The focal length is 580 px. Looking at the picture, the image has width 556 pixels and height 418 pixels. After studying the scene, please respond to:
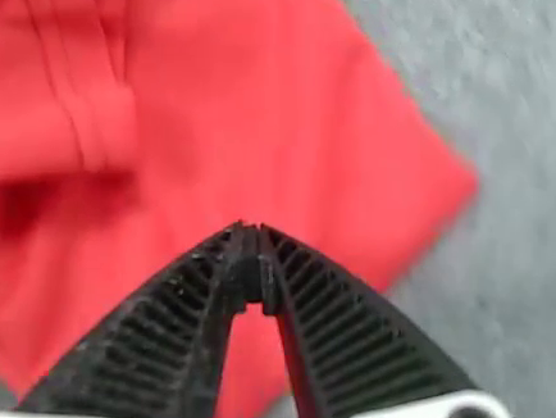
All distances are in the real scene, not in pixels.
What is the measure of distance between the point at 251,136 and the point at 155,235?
0.04 meters

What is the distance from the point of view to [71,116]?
0.18m

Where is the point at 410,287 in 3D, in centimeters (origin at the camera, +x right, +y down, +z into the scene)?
(4.6, 2.7, 20.5)

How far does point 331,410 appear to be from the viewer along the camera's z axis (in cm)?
8.5

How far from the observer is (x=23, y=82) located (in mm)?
185

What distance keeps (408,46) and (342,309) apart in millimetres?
124

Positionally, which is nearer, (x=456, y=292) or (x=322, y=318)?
(x=322, y=318)

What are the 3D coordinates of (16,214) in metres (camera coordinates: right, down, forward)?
(-0.083, 0.002, 0.188)

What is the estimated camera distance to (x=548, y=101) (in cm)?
20.7

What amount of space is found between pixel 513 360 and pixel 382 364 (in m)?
0.14

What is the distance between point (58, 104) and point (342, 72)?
0.09m

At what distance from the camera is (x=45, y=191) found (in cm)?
18.9

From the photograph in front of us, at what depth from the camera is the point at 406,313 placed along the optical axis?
0.20 m

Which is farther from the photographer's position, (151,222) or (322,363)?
(151,222)

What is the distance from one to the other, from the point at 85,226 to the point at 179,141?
0.133ft

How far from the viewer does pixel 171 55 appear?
0.629ft

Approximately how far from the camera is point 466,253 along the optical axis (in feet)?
0.68

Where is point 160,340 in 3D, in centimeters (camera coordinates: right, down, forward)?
(-1.9, 2.1, 9.9)

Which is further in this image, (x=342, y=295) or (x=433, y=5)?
(x=433, y=5)

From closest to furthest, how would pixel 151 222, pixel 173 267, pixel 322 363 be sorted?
pixel 322 363 → pixel 173 267 → pixel 151 222

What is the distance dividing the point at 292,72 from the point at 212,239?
0.09 m

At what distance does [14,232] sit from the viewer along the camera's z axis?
18.9 centimetres

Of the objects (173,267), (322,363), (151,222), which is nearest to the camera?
(322,363)
